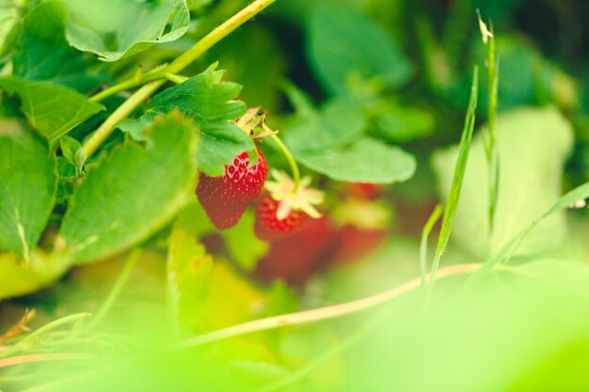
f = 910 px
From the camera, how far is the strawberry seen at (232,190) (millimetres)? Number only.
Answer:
310
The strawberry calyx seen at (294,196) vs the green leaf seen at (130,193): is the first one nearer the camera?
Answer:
No
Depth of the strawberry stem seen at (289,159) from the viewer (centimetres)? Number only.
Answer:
32.4
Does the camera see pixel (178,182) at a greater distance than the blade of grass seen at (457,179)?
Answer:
No
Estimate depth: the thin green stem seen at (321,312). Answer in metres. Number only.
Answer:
0.338
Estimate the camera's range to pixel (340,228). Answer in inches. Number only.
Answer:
18.4
